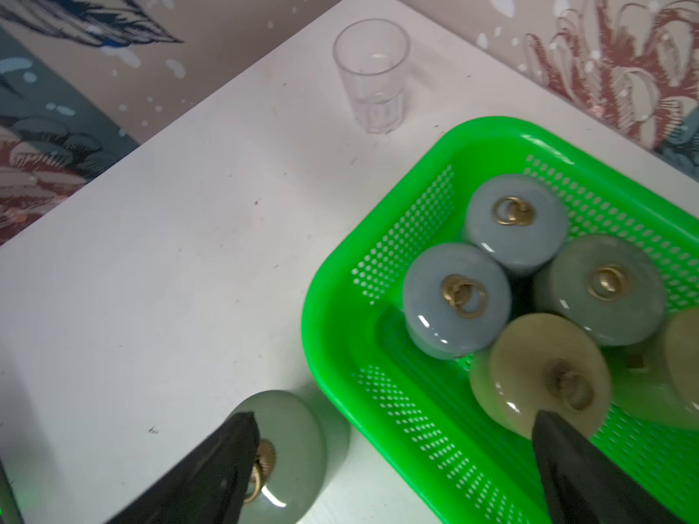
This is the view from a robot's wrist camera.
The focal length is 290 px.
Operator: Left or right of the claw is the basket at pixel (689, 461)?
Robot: In the photo, the basket at pixel (689, 461) is found to the right of the gripper.
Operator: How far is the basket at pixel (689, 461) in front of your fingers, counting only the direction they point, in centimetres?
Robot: The axial distance from the jaws to the basket at pixel (689, 461) is 9.2 cm.
